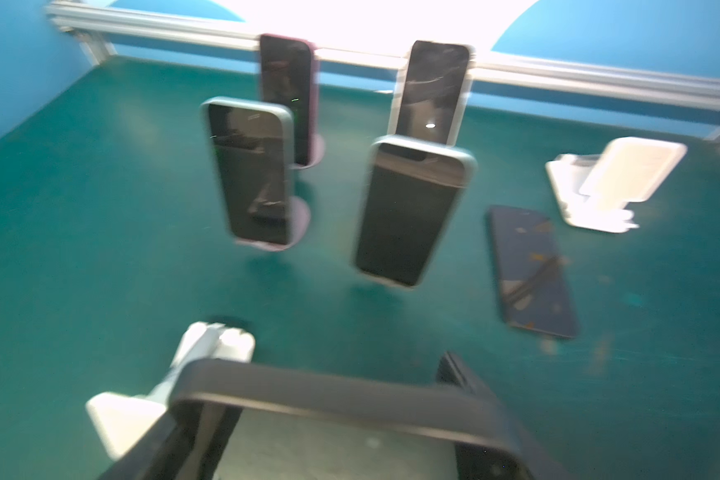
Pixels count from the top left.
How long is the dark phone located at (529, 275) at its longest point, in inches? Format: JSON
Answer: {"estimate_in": 6}
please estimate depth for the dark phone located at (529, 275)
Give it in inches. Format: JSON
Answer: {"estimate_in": 12}
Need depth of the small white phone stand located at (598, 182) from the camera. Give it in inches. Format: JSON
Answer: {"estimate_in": 13}
